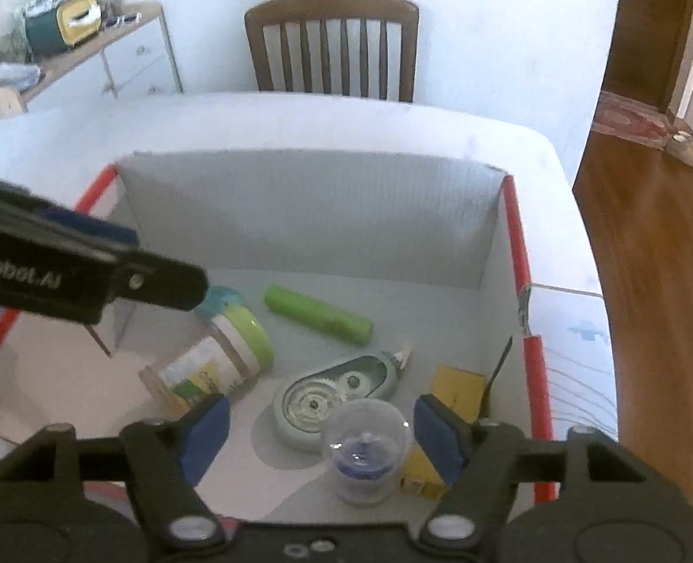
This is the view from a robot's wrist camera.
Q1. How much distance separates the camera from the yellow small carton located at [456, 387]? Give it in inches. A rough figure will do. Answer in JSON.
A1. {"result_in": 9}

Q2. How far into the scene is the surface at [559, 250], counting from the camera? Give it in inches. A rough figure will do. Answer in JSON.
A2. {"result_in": 14}

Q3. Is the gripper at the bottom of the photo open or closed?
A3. The gripper is open, with a wide gap between its two fingers.

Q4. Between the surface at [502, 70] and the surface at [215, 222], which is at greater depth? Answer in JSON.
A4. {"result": "surface at [502, 70]"}

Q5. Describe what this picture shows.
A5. A gripper reaches toward an open box with red edges on a white table, holding a green cylinder, a jar, a correction tape dispenser, a clear round container and a small yellow box, while part of another black robot arm shows on the left and a wooden chair stands behind the table.

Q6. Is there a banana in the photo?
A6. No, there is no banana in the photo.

